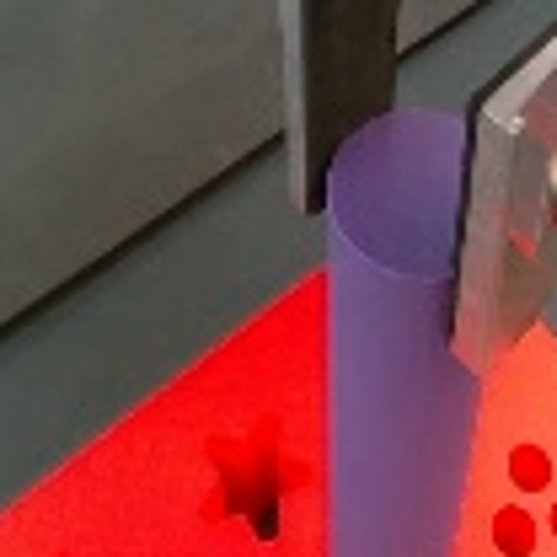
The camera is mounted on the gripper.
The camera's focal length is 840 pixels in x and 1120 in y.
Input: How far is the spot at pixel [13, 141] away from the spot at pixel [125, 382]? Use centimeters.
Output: 8.9 centimeters
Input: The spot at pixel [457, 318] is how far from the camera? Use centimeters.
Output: 13.2 centimeters
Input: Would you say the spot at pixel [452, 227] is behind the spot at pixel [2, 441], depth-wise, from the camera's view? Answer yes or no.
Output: no
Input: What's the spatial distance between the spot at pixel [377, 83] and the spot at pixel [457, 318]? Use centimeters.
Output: 4.1 centimeters
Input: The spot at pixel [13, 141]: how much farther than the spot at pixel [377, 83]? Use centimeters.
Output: 21.5 centimeters
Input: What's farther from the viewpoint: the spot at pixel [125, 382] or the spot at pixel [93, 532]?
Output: the spot at pixel [125, 382]
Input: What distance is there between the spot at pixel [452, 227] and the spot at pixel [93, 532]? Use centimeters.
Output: 17.3 centimeters
